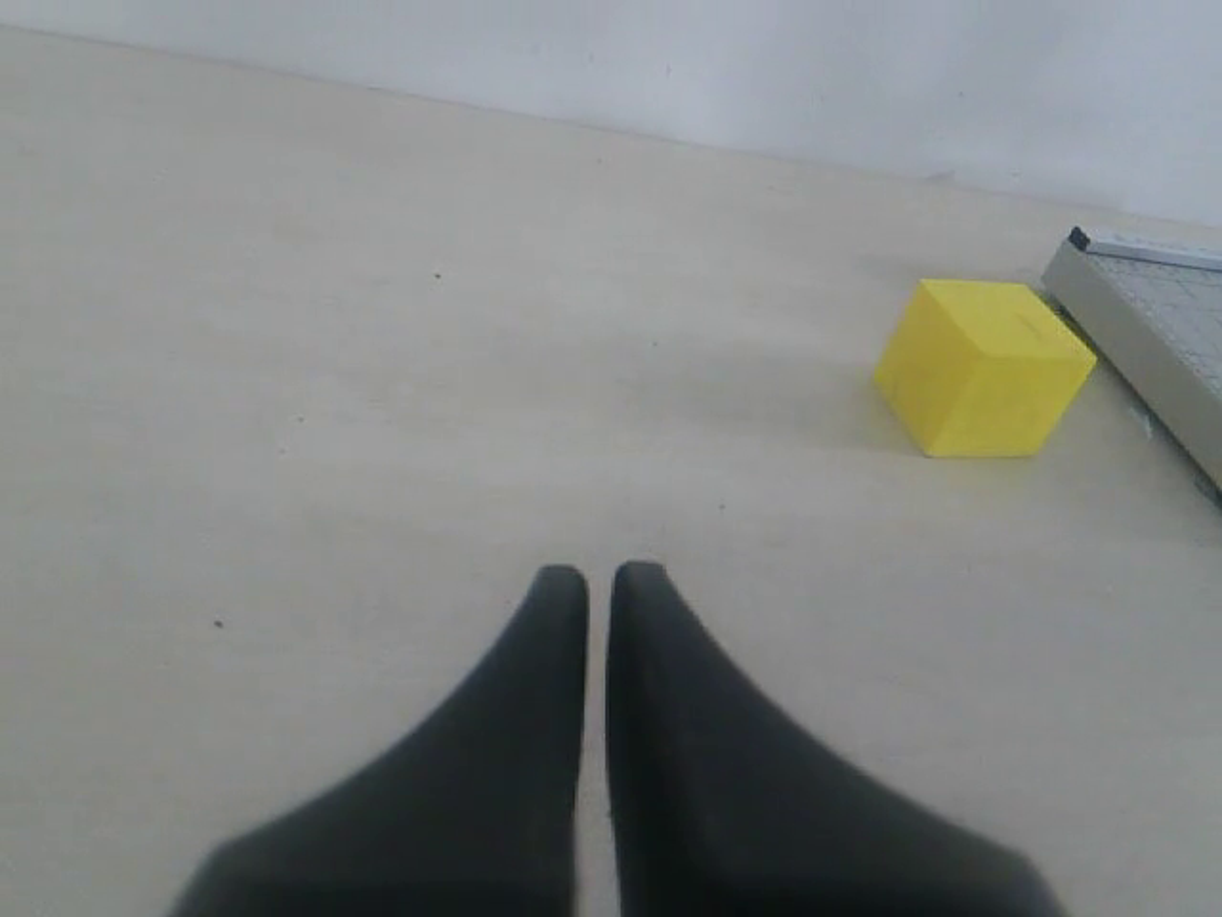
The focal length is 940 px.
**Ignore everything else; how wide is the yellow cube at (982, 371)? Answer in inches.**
Edge to edge, the yellow cube at (982, 371) spans 3.3 inches.

